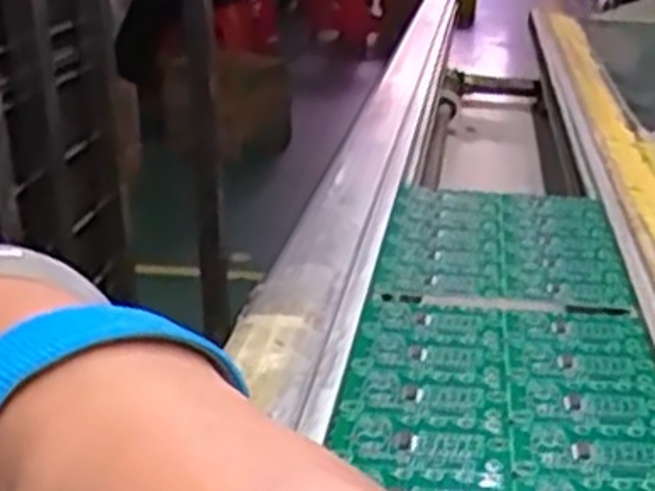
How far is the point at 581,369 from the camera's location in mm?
402

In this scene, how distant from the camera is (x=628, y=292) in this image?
484 millimetres

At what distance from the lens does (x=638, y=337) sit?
1.402ft

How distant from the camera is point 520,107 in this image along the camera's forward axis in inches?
59.88

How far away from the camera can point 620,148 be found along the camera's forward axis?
759 mm

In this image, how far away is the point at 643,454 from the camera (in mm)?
336

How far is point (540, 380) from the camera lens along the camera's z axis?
0.395 meters

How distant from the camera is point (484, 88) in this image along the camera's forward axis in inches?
61.16
